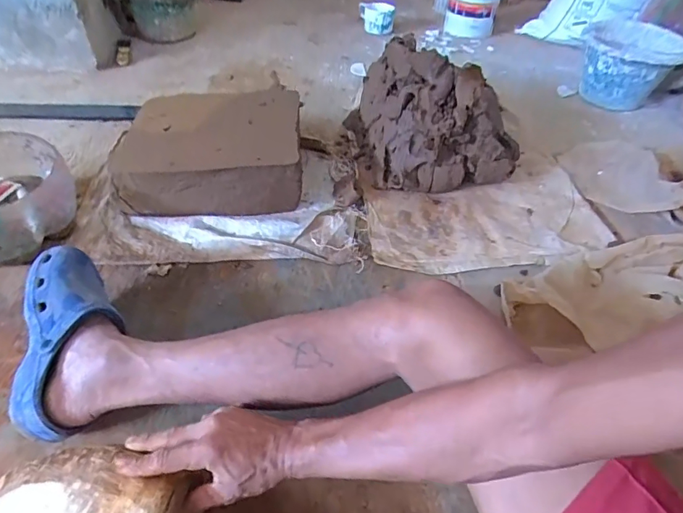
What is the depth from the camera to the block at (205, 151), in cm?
86.8
